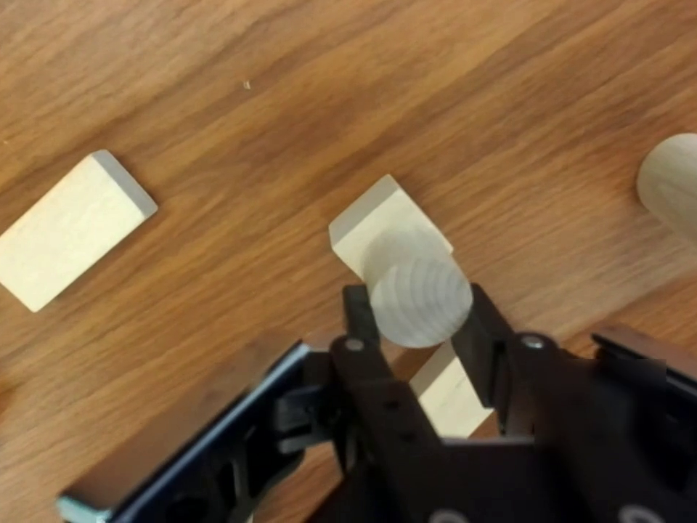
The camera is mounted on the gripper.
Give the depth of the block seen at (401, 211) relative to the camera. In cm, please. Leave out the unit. 17.7
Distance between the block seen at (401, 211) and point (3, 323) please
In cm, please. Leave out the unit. 16.6
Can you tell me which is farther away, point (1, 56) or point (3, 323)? point (3, 323)
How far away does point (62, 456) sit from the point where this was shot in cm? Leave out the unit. 23.6
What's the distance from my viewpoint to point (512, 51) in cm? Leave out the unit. 18.3
